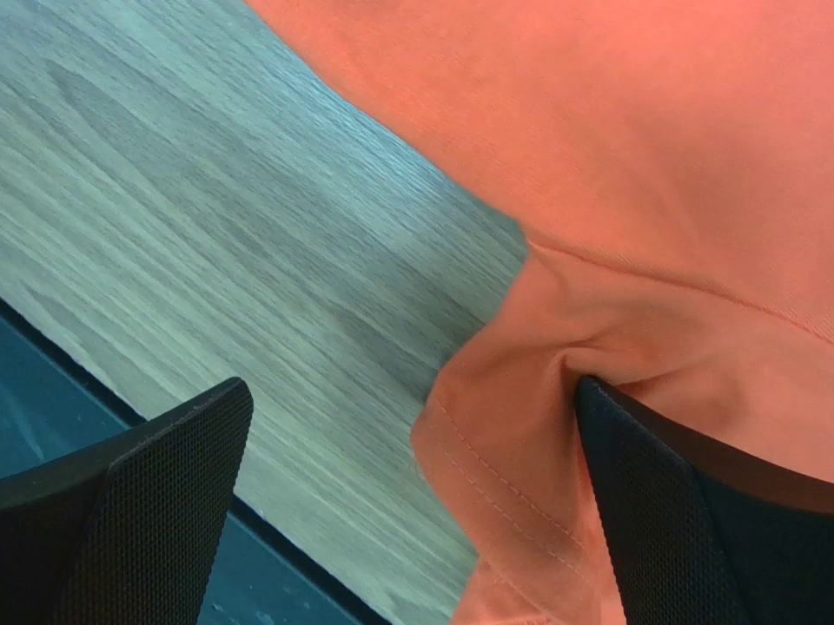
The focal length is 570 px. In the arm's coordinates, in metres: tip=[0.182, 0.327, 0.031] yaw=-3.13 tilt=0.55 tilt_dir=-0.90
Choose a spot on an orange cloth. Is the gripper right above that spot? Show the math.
Orange cloth: at (724, 146)
Going straight down, the gripper lands at: (438, 357)
Error right in the image ≈ 0.065 m
Error up in the image ≈ 0.063 m
Image right, in the arm's axes = (cos(yaw), sin(yaw)) = (cos(-3.13), sin(-3.13)) = (-1.000, -0.012)
Image up, in the arm's axes = (-sin(yaw), cos(yaw)) = (0.012, -1.000)
Move = error right × image right + error up × image up = 0.065 × (-1.000, -0.012) + 0.063 × (0.012, -1.000) = (-0.064, -0.064) m
New position = tip + move = (0.182, 0.327) + (-0.064, -0.064) = (0.118, 0.263) m
Length of the move = √((-0.064)² + (-0.064)²) = 0.091 m
Lined up (within 0.02 m)? 0.091 ≥ 0.02, so no
